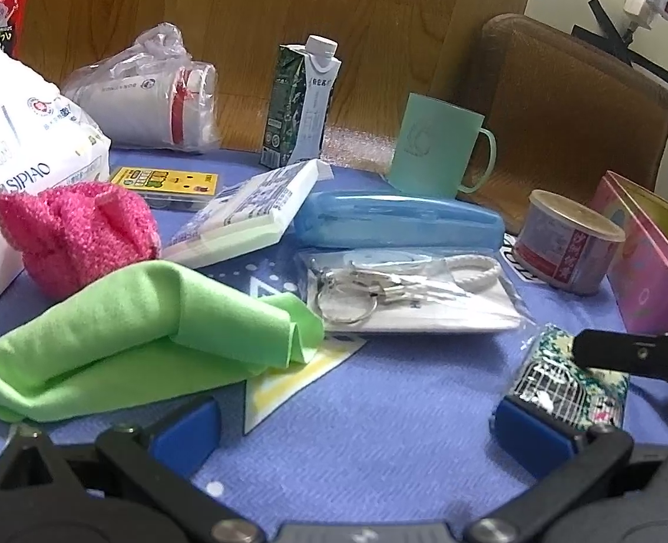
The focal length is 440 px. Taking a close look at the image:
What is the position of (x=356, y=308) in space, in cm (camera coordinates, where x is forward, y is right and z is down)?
(20.7, 1.1, 1.7)

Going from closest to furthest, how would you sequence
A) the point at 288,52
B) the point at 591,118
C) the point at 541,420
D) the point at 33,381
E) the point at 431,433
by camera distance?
1. the point at 541,420
2. the point at 33,381
3. the point at 431,433
4. the point at 288,52
5. the point at 591,118

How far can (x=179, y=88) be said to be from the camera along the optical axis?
1.184ft

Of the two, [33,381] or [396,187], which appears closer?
[33,381]

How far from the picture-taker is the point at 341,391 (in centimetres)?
17.5

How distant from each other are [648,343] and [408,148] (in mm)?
317

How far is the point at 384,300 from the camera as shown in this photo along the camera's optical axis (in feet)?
0.692

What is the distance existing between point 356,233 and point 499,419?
148 millimetres

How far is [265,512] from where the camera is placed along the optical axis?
0.122 metres

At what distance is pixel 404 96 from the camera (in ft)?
1.611

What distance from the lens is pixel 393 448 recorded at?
155mm

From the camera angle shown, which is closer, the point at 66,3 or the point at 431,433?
the point at 431,433

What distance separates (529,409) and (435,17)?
1.555 feet

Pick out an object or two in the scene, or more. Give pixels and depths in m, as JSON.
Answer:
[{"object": "can", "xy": [569, 242], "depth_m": 0.291}, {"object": "folded green cloth", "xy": [136, 336], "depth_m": 0.139}, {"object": "fuzzy pink cloth", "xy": [77, 236], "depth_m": 0.159}, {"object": "green mug", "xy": [436, 144], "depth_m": 0.412}, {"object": "carton", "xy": [304, 100], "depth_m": 0.378}, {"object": "blue case", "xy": [395, 221], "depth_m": 0.256}]

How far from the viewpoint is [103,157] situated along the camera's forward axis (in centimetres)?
26.1

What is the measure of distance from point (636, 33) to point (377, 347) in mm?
604

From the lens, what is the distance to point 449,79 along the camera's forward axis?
48.2cm

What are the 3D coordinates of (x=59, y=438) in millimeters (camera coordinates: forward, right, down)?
(124, -97, 56)
